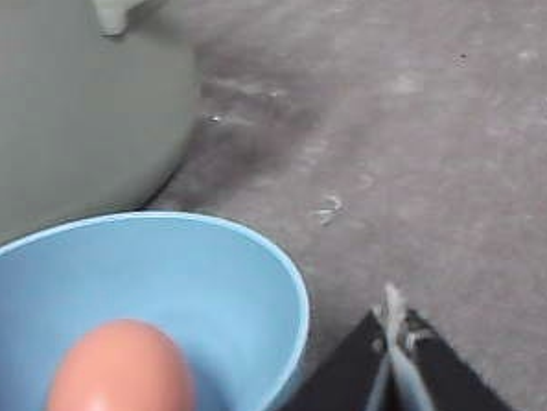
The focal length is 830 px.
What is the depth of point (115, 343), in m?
0.254
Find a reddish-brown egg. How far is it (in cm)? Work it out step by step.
Pixel: (118, 402)
Opposite edges: (46, 403), (194, 403)
Size in the image = 194 - 46 = 148 px
Physical size: about 4.3 cm
Distance = focal length * physical size / size in the image = 830 * 4.3 / 148 = 24.1 cm
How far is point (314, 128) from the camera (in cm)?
45.6
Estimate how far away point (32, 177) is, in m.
0.311
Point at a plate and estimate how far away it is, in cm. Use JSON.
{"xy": [223, 284], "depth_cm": 28.5}
